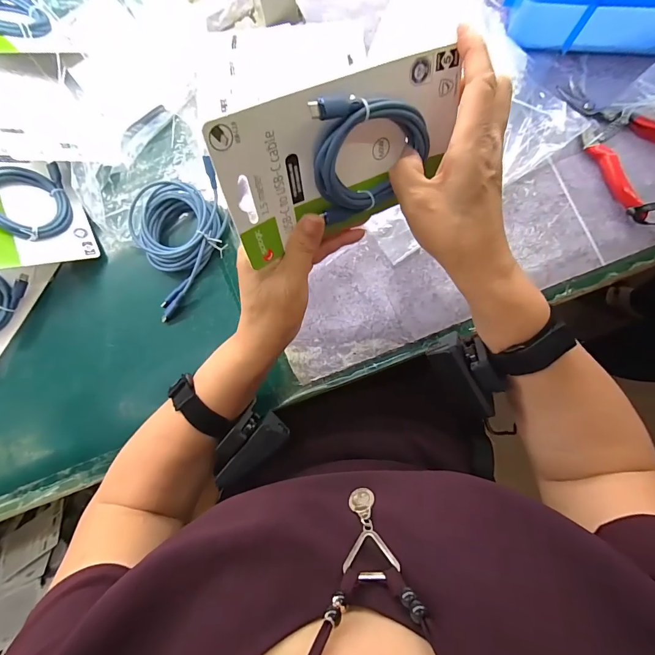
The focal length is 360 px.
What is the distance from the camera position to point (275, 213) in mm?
248

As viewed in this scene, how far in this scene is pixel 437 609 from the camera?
0.179 metres

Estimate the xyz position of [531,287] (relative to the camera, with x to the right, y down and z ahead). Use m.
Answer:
(0.142, -0.028, 0.251)

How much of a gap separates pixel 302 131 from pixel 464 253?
12.9 cm

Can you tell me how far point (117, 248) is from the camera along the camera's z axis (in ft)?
1.348

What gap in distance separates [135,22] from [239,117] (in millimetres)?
378

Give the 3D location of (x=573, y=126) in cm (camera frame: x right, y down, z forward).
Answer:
(25.1, -20.5, 36.7)

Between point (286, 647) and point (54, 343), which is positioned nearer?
point (286, 647)

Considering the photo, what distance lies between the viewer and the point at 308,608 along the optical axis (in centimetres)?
18.9

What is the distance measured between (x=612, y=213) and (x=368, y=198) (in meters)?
0.277

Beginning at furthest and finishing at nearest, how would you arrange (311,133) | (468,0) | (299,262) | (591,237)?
(468,0)
(591,237)
(299,262)
(311,133)

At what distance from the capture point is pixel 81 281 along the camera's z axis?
16.11 inches

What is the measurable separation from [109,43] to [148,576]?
21.23 inches

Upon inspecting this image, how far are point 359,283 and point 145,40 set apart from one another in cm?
38.3

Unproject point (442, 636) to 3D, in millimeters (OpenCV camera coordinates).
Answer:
(54, 145, 168)

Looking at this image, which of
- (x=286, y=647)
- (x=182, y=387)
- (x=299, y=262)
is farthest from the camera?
(x=182, y=387)

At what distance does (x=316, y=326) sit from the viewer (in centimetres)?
38.0

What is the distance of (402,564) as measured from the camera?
20.3 centimetres

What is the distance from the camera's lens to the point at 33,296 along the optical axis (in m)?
0.403

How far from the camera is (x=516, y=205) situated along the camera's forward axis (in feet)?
1.237

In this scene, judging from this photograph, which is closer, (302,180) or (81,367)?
(302,180)

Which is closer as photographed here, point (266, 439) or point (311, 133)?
point (311, 133)

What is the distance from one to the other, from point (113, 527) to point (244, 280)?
0.220 meters
